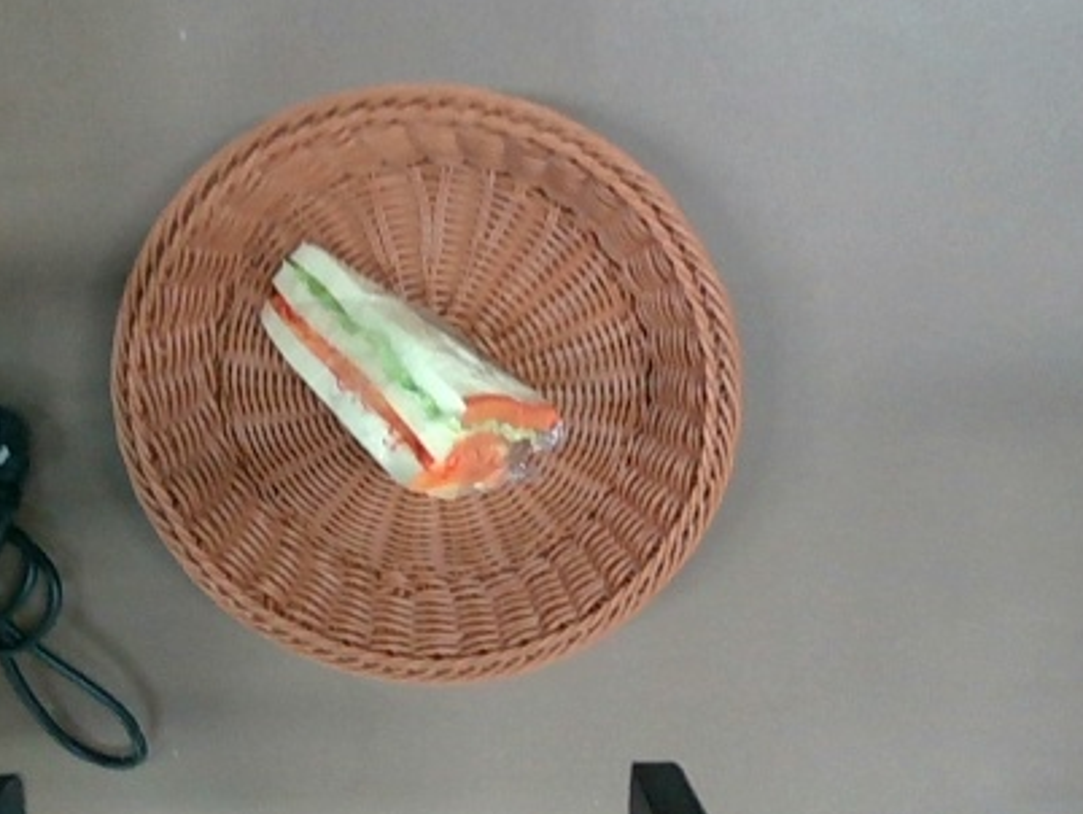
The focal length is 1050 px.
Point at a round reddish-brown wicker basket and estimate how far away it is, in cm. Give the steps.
Location: (478, 203)
Edges: (114, 384), (739, 384)
Span in the image = 739 - 114 = 625 px
True span ~ 29.5 cm
Depth = focal length * true span / span in the image = 1050 * 29.5 / 625 = 49.6 cm
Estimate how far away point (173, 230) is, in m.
0.474
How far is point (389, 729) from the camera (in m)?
0.610
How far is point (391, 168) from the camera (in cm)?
50.5
